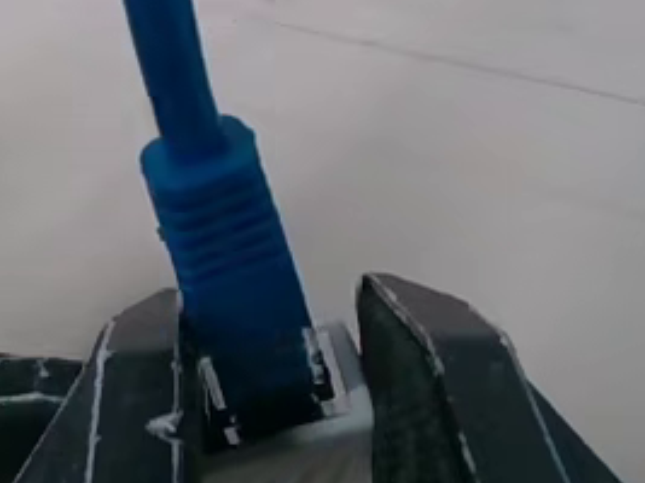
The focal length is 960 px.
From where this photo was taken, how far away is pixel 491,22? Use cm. The camera is 25.1 centimeters from pixel 491,22.
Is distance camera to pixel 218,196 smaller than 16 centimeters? yes
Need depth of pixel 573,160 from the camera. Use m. 0.211 meters from the camera.
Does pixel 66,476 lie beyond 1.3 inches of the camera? yes
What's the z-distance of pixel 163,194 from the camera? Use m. Pixel 163,194 sits about 0.085 meters away.
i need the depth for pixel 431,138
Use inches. That's 8.7 inches.
